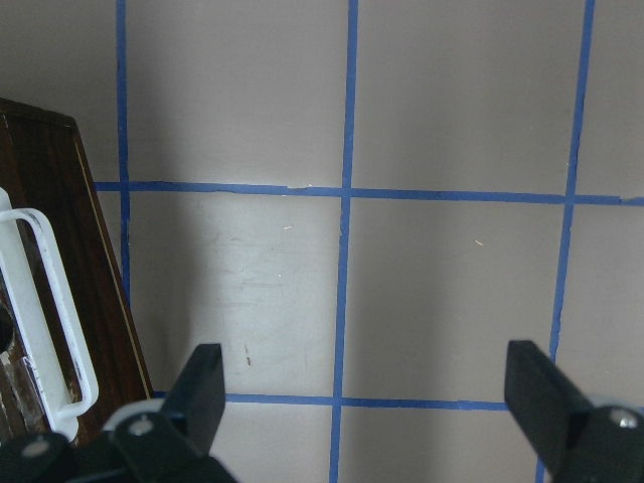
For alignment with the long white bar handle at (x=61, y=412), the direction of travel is left.
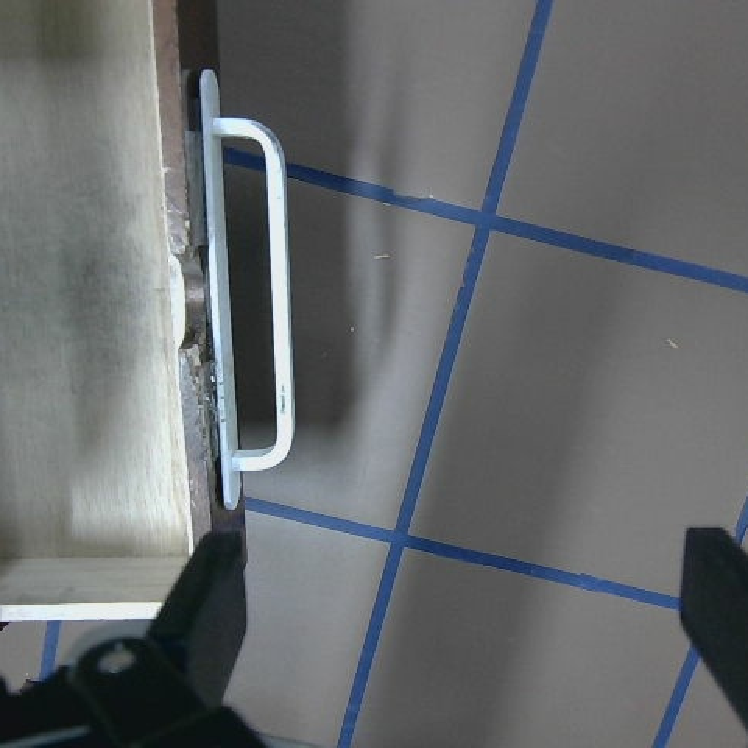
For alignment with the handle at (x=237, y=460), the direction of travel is left.
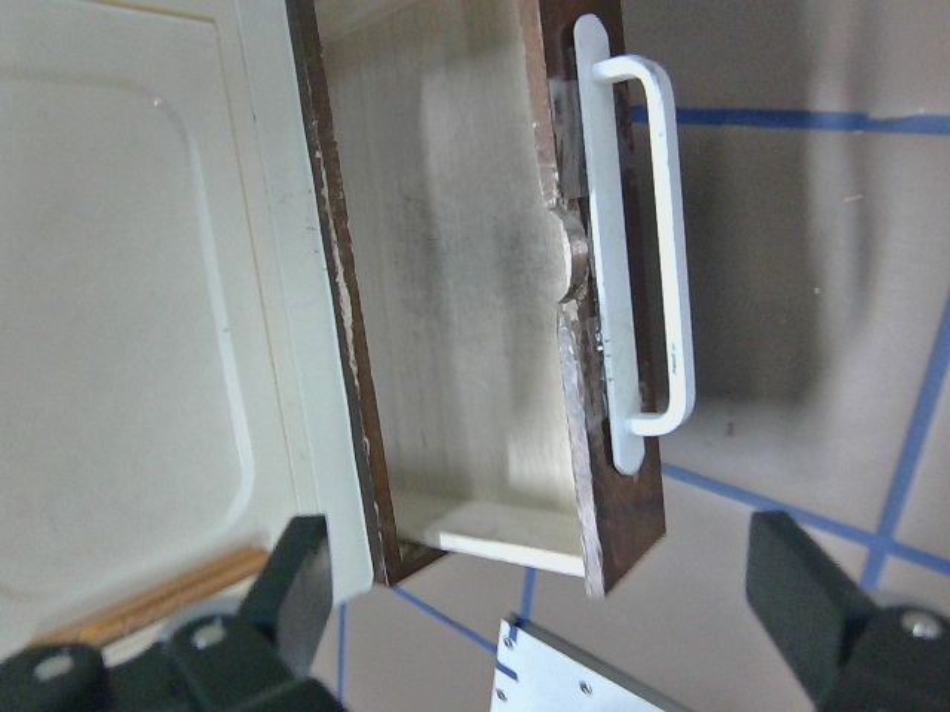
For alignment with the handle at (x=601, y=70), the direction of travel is right.
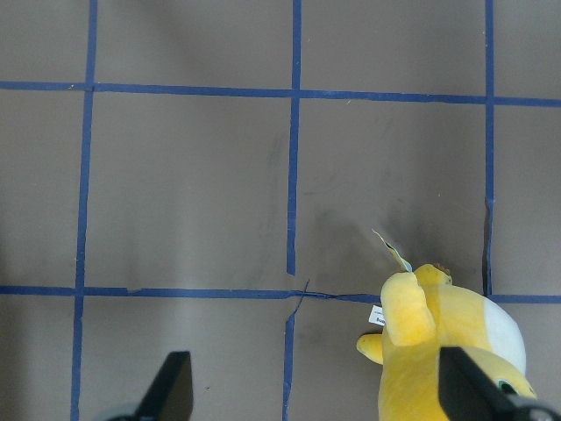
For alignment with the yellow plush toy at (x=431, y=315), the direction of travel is right.
